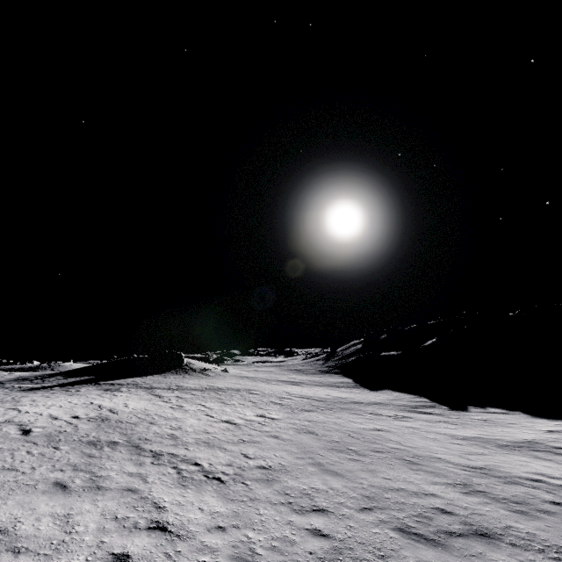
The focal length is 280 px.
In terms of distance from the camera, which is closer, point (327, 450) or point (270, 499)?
point (270, 499)

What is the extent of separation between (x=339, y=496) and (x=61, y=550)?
6955mm

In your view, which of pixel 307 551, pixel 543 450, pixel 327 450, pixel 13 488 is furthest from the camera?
pixel 543 450

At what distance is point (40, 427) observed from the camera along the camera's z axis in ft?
44.1

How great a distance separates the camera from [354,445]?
13.9 meters

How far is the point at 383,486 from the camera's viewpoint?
9570mm

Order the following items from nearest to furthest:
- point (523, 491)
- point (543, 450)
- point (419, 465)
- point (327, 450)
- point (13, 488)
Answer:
point (13, 488) → point (523, 491) → point (419, 465) → point (327, 450) → point (543, 450)

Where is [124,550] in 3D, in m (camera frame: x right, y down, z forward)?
(-3.08, 5.29, 5.52)

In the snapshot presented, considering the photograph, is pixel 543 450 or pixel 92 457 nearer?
pixel 92 457

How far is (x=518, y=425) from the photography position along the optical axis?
19.9 metres

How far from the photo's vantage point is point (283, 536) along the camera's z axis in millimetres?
6488

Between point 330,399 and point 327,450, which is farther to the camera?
point 330,399

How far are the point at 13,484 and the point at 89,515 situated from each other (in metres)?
3.04

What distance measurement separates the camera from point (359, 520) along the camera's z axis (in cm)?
738

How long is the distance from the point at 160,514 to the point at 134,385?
2888cm

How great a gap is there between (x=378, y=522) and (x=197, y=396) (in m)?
21.2

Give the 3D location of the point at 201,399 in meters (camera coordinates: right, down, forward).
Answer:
(-6.87, 10.21, 24.28)

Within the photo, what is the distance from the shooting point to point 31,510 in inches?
256

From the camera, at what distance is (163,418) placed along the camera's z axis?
1678 cm

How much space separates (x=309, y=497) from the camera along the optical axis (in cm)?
840

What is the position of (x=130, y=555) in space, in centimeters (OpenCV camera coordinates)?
(-290, 528, 540)

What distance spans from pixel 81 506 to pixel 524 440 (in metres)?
21.4

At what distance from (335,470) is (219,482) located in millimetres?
4408
